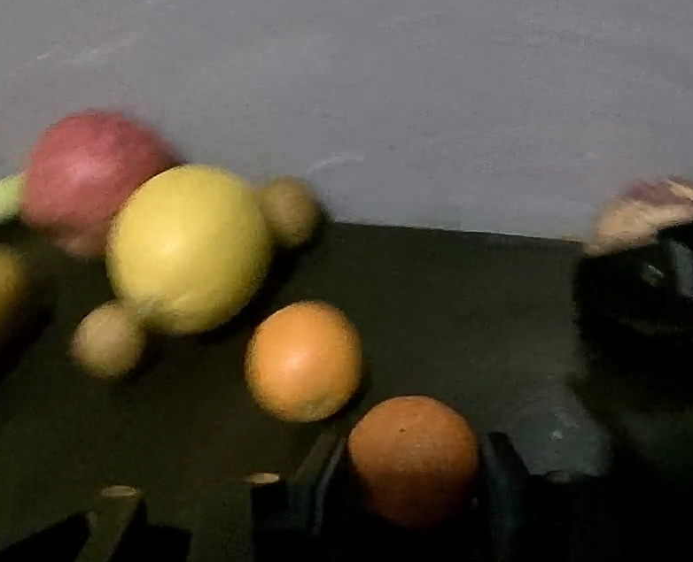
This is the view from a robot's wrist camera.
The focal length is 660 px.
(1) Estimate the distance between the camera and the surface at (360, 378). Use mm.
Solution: 196
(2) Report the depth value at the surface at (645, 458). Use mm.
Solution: 170
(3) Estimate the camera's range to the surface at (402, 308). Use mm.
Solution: 231
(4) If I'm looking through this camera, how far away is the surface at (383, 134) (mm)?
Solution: 239
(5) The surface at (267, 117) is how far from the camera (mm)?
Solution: 249
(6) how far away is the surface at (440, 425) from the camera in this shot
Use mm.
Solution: 151
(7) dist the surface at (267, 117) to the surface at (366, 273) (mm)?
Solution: 72
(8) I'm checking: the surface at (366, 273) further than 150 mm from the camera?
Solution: Yes
